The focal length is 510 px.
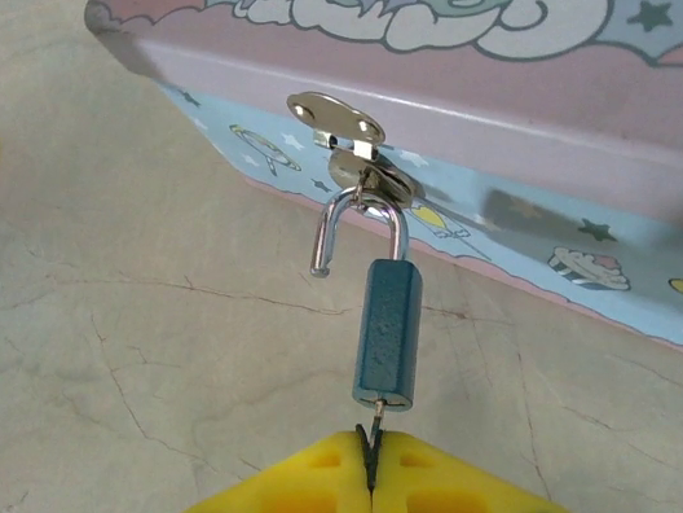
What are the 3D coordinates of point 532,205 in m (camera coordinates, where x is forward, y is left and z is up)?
(0.093, -0.035, 0.009)

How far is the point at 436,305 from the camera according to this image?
14.4 centimetres

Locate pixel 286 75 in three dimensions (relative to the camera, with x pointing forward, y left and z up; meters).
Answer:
(0.096, 0.010, 0.034)

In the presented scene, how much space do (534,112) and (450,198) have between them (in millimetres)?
39

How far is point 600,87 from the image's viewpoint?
68mm

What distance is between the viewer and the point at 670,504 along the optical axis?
103mm

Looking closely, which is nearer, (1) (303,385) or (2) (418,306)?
(2) (418,306)

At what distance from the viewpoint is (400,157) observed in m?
0.103

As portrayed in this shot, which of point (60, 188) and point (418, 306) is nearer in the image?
point (418, 306)

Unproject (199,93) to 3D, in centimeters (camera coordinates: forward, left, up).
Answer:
(13.2, 3.6, 4.1)

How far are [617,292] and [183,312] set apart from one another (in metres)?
0.136

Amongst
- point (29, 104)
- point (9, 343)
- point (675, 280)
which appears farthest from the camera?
point (29, 104)

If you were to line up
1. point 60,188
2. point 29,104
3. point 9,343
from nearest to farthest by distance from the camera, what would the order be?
point 9,343
point 60,188
point 29,104

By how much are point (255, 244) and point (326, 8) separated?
97 millimetres

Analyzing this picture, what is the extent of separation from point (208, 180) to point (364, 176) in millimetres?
110

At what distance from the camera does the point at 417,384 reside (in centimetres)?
13.6

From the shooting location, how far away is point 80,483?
0.535ft

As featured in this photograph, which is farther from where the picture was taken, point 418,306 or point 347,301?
point 347,301

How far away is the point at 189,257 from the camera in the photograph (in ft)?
0.622

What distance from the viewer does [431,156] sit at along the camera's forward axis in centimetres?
9.3

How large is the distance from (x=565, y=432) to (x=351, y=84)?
0.093 m

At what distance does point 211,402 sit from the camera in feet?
0.519

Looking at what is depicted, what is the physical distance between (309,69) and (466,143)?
0.032 metres
